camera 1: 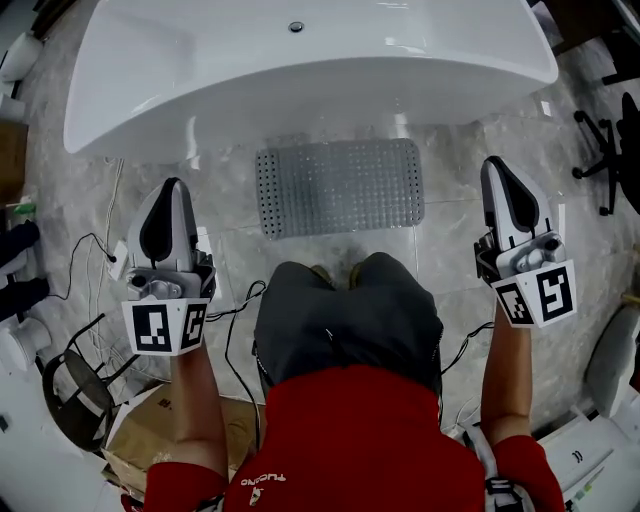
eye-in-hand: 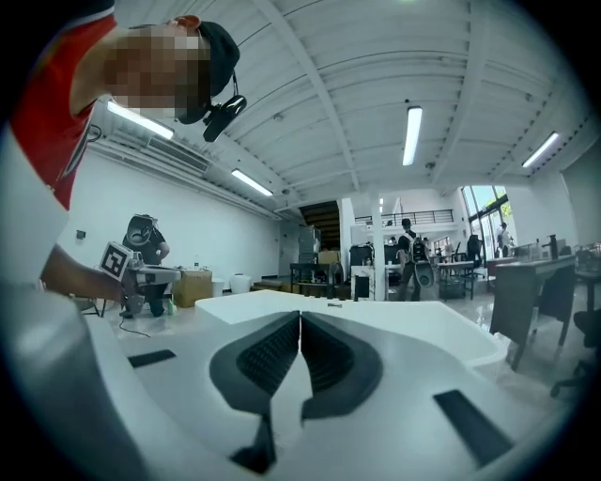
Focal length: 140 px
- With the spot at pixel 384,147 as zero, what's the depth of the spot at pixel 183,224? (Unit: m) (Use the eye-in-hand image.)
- Looks like 0.63 m.
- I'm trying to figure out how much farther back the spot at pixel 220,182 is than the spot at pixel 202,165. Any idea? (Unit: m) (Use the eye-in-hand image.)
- Looks like 0.99 m.
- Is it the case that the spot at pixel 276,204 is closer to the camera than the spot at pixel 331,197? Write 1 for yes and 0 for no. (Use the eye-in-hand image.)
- 0
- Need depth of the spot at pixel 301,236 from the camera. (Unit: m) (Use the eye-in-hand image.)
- Approximately 4.33 m.
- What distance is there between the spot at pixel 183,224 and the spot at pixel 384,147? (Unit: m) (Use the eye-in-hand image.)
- Approximately 4.54 m.
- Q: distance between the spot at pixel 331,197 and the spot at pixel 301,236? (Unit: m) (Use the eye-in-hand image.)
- 1.45 m
